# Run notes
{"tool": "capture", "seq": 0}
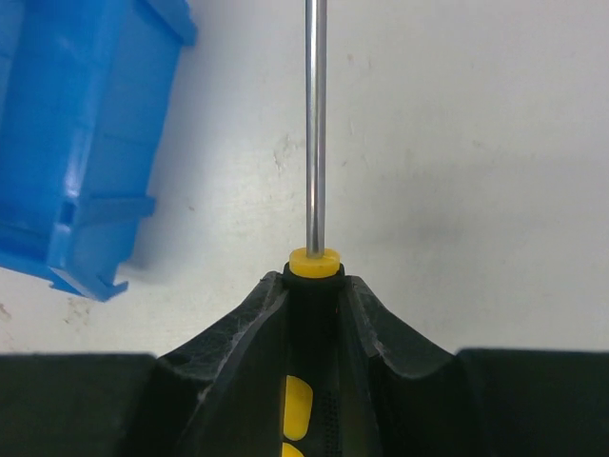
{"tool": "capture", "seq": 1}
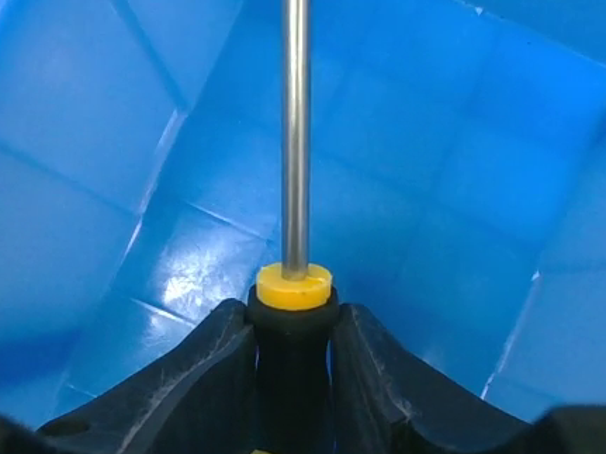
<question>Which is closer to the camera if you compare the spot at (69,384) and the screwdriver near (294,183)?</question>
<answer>The screwdriver near (294,183).</answer>
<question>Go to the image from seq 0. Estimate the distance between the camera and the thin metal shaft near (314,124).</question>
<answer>129 mm.</answer>
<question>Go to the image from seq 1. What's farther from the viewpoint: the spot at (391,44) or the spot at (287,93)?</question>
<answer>The spot at (391,44).</answer>
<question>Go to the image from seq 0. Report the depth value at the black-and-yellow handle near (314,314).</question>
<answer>132 mm.</answer>
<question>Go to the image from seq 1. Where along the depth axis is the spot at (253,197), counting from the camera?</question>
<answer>198 mm.</answer>
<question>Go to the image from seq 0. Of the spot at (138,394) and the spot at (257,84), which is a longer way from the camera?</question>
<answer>The spot at (257,84).</answer>
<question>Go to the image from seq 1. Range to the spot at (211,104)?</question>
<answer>200 mm.</answer>
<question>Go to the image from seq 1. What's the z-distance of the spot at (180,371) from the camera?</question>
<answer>96 mm.</answer>
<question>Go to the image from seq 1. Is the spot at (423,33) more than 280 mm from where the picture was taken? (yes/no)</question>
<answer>No.</answer>
